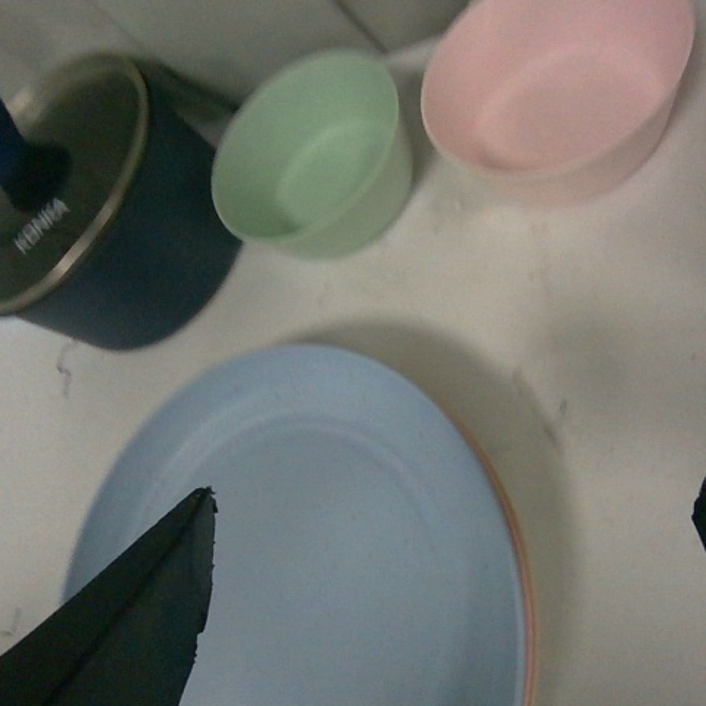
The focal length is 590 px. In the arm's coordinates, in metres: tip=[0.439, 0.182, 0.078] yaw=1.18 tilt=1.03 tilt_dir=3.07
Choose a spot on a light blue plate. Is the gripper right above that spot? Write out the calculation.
Light blue plate: pixel (368, 587)
Spot straight below the gripper: (586, 566)
Error right in the image ~ -0.091 m
Error up in the image ~ -0.006 m
Image right, in the arm's axes = (cos(yaw), sin(yaw)) = (cos(1.18), sin(1.18)) = (0.381, 0.925)
Image up, in the arm's axes = (-sin(yaw), cos(yaw)) = (-0.925, 0.381)
Move = error right * image right + error up * image up = -0.091 * (0.381, 0.925) + (-0.006) * (-0.925, 0.381) = (-0.029, -0.086) m
New position = tip + move = (0.439, 0.182) + (-0.029, -0.086) = (0.410, 0.096) m
Length of the move = sqrt((-0.029)**2 + (-0.086)**2) = 0.091 m
Lined up (within 0.02 m)? 0.091 >= 0.02, so no
